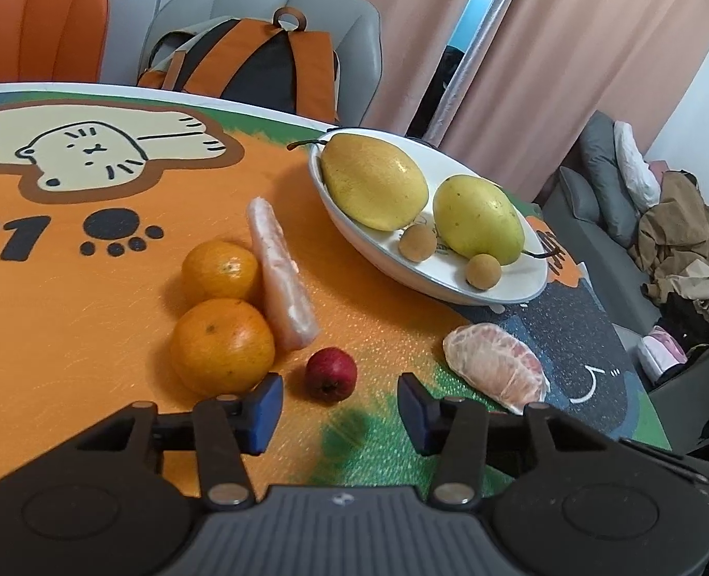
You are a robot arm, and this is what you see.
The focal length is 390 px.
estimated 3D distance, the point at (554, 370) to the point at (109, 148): 394 millimetres
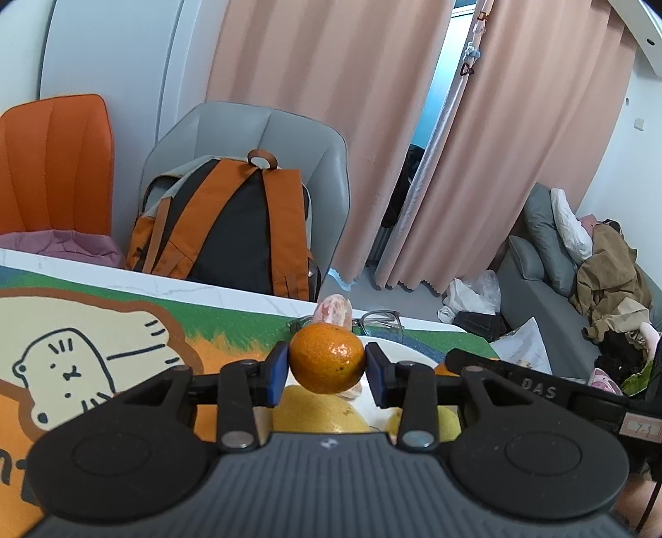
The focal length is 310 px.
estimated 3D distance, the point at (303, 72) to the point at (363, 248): 941 millimetres
